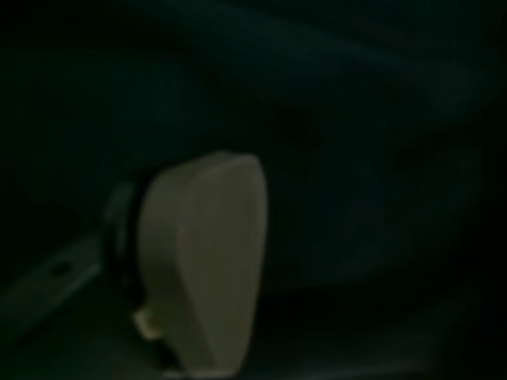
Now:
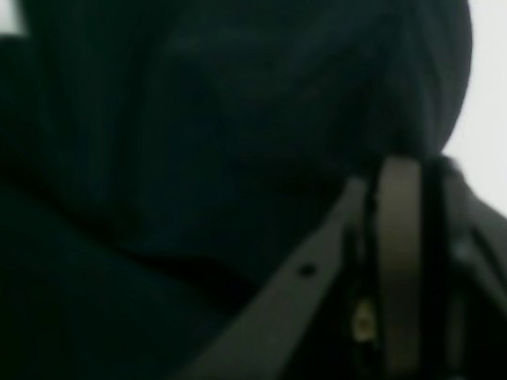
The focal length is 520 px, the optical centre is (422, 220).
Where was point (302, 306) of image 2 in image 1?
on the gripper
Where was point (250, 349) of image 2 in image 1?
on the gripper
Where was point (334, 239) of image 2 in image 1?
on the gripper
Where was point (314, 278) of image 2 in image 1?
on the gripper
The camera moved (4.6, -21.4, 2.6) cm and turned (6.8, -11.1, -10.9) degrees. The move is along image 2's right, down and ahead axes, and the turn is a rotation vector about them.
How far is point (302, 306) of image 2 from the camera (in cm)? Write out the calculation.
Same point in image 1: it moves with the camera, so can't triangulate
Depth by eye ≈ 7.5 cm
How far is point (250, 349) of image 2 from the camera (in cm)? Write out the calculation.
Same point in image 1: it moves with the camera, so can't triangulate
Depth by eye ≈ 6.7 cm
